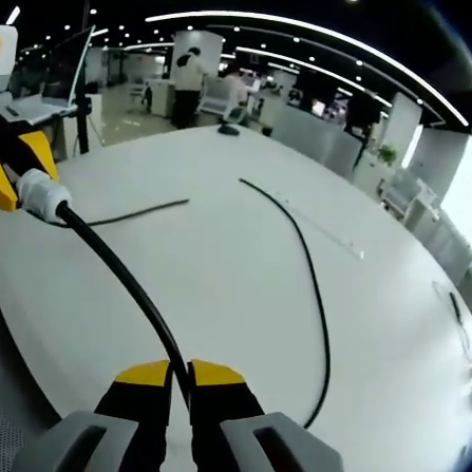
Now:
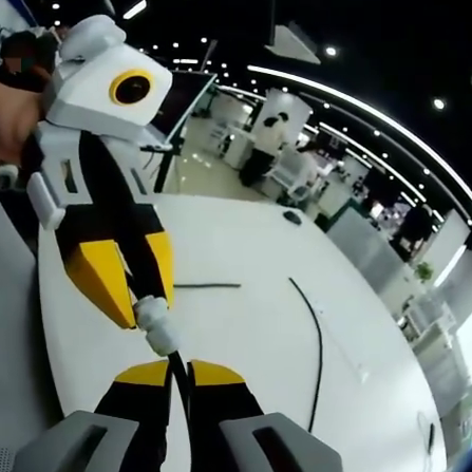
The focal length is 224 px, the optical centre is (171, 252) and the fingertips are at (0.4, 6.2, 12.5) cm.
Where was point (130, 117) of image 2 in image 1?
out of view
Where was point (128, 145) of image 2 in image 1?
[0, 95]
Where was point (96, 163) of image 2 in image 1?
out of view
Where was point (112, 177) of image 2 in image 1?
out of view
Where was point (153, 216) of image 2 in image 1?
[25, 125]
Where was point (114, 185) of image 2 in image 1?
out of view
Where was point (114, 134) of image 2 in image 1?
out of view
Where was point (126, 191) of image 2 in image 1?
out of view
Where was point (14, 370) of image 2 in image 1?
out of view
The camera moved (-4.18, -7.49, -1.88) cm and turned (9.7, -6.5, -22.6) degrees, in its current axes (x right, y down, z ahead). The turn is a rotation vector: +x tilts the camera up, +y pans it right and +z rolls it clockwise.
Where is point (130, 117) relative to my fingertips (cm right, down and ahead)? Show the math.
Match in image 1: out of view, so can't triangulate
Estimated depth ≈ 13.1 cm
Right of the camera ≈ -2.8 cm
Down from the camera ≈ -9.2 cm
Offset = (right, down, depth) − fingertips = (-2.8, -9.2, 13.1) − (0.4, 6.2, 12.5) = (-3.2, -15.4, 0.6) cm
Would the fingertips close on that exact spot? no
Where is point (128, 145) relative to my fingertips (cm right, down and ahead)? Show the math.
Match in image 1: (0, 95)
Lens distortion: too large to triangulate
Estimated depth ≈ 15.9 cm
Right of the camera ≈ -3.4 cm
Down from the camera ≈ -8.5 cm
Offset = (right, down, depth) − fingertips = (-3.4, -8.5, 15.9) − (0.4, 6.2, 12.5) = (-3.8, -14.7, 3.4) cm
Would the fingertips close on that exact spot? no
